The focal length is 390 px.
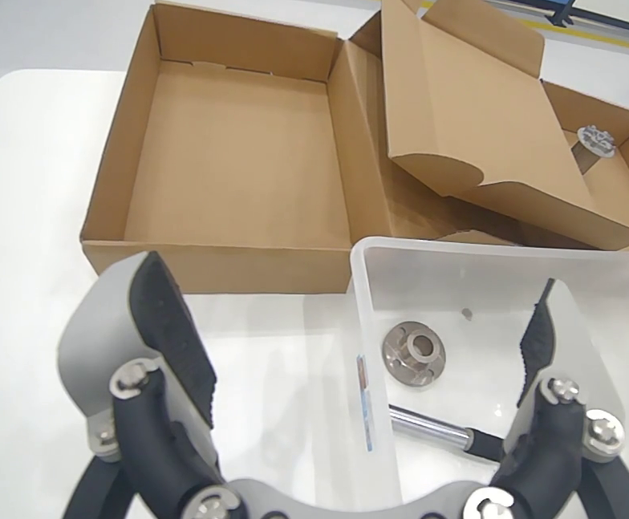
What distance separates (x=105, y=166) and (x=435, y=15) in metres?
0.426

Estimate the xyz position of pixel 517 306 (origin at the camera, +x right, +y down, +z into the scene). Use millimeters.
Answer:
(205, 47, 373)

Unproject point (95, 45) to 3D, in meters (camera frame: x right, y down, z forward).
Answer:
(-0.778, -0.760, 1.373)

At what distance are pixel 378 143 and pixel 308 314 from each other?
0.175 meters

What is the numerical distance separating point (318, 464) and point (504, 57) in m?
0.541

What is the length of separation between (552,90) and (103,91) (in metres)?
0.591

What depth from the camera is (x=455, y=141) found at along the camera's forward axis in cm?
36.3

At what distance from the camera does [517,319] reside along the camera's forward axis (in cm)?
37.5

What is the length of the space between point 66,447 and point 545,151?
0.524m

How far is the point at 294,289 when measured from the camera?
333 mm

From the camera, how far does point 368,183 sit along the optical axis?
360 millimetres

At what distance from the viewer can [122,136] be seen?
0.337 m

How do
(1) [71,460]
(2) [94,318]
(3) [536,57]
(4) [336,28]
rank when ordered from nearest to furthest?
(2) [94,318] → (1) [71,460] → (3) [536,57] → (4) [336,28]

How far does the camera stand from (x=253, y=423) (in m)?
0.282

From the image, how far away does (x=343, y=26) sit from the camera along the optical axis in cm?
171.3

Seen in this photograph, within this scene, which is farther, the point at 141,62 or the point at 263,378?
the point at 141,62

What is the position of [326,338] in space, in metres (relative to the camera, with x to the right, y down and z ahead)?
(0.011, 0.067, 0.326)

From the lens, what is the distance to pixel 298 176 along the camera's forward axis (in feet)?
1.372

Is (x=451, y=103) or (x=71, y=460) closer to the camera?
(x=71, y=460)

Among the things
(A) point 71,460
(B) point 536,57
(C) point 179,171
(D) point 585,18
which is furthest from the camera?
(D) point 585,18

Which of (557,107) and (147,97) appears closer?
(147,97)

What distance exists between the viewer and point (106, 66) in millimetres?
1328

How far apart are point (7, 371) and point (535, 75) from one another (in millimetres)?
673
